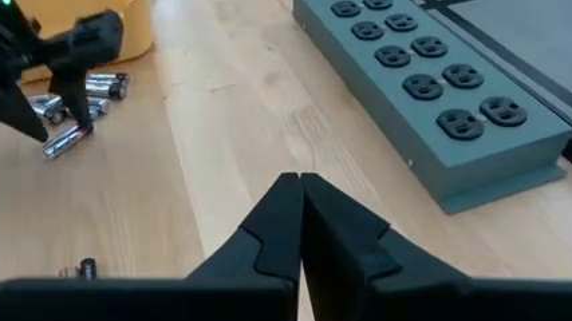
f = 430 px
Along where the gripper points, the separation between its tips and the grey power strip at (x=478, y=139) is 19.3 centimeters.
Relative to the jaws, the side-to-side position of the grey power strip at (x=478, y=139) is 14.9 centimeters to the right.
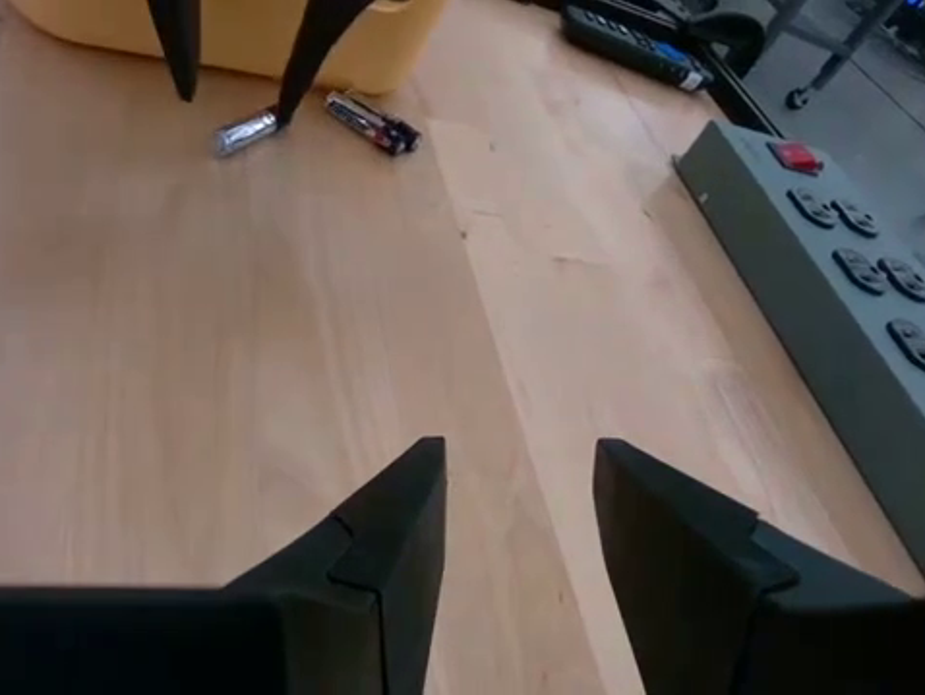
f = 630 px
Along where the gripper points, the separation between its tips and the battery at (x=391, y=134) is 22.3 centimeters.
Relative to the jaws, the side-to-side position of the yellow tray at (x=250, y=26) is 10.3 centimeters to the left.
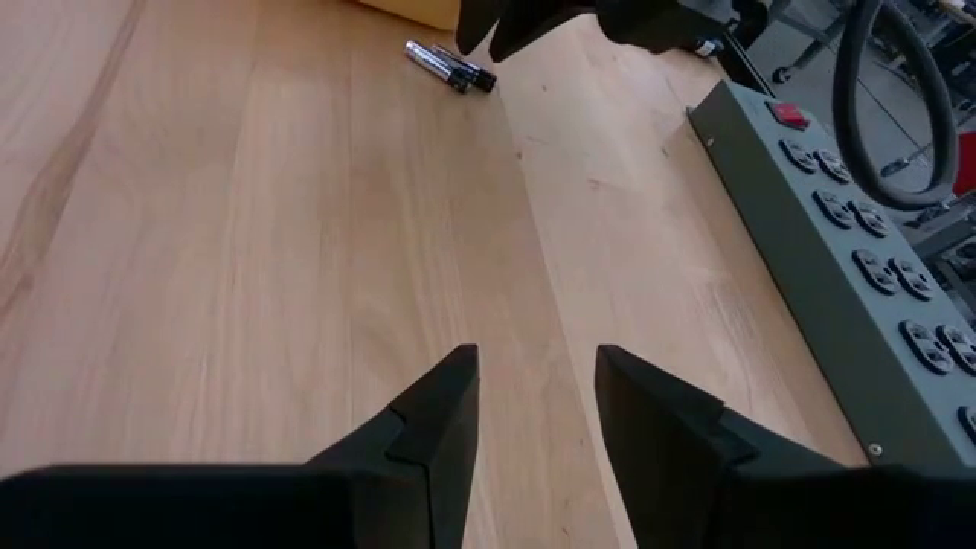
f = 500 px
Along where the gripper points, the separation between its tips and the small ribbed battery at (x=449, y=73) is 21.8 centimeters.
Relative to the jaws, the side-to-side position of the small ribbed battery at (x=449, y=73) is 3.5 centimeters to the left.
